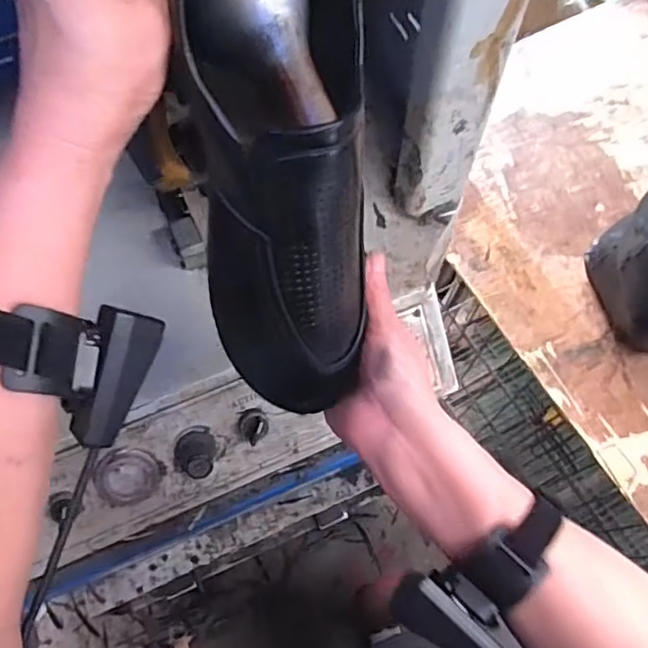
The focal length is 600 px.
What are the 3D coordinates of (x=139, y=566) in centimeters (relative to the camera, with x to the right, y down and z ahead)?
(-33.5, 44.3, 105.3)

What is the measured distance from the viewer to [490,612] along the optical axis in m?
0.33

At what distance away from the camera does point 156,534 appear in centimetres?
58.9

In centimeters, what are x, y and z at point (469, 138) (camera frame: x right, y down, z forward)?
(13.1, -16.6, 55.5)

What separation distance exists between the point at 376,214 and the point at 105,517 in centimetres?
40.7

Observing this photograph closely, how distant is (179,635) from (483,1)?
48.20 inches

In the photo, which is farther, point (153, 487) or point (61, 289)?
point (153, 487)

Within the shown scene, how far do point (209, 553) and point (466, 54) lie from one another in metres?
0.94

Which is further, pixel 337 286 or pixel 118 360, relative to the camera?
pixel 337 286

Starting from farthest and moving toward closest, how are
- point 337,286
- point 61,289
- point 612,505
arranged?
point 612,505
point 337,286
point 61,289

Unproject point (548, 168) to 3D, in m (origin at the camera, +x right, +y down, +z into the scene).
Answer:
(0.327, -0.224, 0.891)

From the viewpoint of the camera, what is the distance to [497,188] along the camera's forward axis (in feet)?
2.88

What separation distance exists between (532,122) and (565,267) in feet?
0.81

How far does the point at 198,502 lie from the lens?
589mm

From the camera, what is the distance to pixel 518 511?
322 millimetres

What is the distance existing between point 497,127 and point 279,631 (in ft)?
3.47

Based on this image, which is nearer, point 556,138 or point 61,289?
point 61,289

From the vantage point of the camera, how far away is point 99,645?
1.19m

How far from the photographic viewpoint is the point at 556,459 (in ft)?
3.22

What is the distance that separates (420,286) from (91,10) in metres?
0.41

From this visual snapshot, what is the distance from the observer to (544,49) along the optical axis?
954 mm

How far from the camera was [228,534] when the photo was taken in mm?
1084

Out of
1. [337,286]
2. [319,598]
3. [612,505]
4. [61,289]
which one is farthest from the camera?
[319,598]
